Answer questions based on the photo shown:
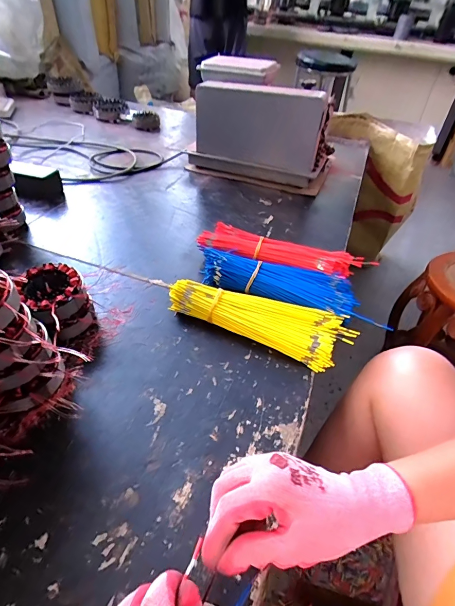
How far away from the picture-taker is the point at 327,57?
1798 millimetres

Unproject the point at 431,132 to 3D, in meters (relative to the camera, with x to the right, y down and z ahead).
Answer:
(0.657, -0.549, 1.137)

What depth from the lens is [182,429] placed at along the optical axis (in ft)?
1.31

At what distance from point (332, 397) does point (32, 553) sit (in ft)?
2.98

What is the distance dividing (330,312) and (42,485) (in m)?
0.40

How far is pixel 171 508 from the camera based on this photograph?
0.34 m

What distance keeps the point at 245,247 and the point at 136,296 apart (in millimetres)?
201

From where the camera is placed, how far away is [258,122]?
84.6cm

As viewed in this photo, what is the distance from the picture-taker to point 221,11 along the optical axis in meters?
2.04

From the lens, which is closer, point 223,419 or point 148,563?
point 148,563

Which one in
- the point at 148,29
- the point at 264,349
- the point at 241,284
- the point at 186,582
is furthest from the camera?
the point at 148,29

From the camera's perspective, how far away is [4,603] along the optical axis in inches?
11.24

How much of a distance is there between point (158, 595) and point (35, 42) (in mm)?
1860

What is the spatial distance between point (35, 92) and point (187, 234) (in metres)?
1.07

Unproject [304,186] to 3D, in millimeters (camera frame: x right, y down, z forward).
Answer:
(185, -278, 844)

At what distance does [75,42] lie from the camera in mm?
1668

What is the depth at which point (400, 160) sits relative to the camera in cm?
111.2

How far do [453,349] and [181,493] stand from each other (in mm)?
1196

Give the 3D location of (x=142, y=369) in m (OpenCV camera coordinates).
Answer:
(-0.110, 0.086, 0.457)

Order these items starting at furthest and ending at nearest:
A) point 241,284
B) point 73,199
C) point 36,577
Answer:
point 73,199, point 241,284, point 36,577

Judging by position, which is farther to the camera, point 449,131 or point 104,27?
point 449,131

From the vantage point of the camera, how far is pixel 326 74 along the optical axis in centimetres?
186.4

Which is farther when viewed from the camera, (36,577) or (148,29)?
(148,29)
